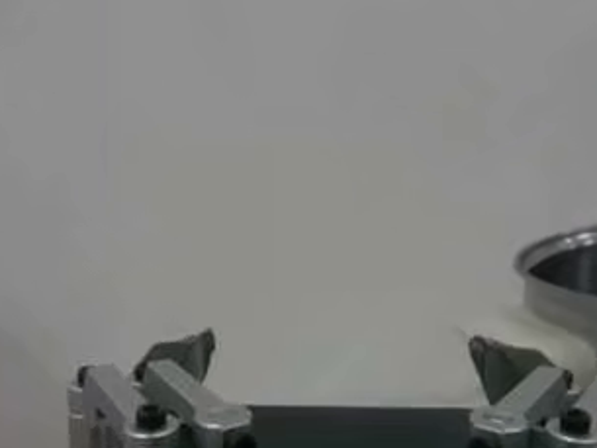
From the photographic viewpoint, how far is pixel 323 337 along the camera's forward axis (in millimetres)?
716

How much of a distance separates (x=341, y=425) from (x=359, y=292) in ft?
1.79

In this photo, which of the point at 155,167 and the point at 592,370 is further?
the point at 155,167

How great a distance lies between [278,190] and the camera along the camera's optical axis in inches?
27.28

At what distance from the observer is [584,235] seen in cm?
44.7

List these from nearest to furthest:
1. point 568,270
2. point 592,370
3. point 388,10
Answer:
point 592,370 → point 568,270 → point 388,10

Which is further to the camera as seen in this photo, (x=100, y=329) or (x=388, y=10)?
(x=100, y=329)

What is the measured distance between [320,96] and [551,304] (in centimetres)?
41.3

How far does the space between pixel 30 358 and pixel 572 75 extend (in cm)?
66.4

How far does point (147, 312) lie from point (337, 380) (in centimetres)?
22.2

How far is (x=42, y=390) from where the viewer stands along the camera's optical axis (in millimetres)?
736

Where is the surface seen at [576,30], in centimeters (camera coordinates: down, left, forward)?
(-20.2, -29.1, 65.2)

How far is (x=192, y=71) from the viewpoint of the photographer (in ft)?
2.22

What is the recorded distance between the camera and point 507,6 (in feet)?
2.14

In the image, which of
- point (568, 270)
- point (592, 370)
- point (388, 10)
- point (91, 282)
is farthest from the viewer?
point (91, 282)

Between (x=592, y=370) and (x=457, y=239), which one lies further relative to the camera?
(x=457, y=239)

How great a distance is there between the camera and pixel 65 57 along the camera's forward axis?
2.230 ft

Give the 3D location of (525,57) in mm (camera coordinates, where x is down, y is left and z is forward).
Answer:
(-175, -239, 659)

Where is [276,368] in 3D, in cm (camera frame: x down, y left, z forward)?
(15.9, 2.3, 72.4)

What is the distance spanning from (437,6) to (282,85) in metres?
0.18

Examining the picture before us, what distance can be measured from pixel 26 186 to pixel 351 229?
0.35m

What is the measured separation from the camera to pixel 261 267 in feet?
2.32

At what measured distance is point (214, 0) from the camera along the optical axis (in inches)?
26.17
